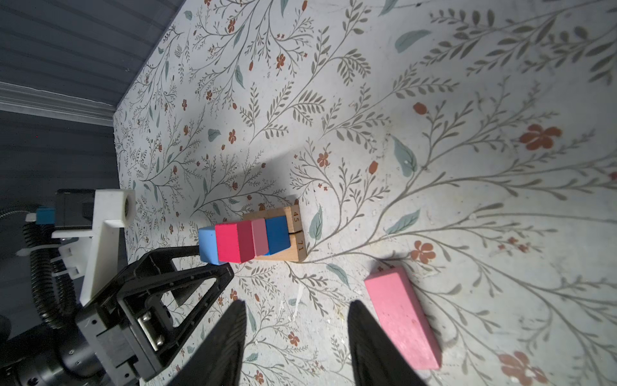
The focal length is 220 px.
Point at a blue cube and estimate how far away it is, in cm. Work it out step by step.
Location: (277, 231)
Endpoints: (273, 217), (278, 251)
Apparent size = √((278 − 273)² + (251 − 217)²) = 34 px
True size ≈ 3.0 cm
Depth = focal length × true size / apparent size = 220 × 3.0 / 34 = 19.4 cm
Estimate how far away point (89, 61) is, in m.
0.482
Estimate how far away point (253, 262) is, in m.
0.270
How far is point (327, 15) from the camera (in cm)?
19.6
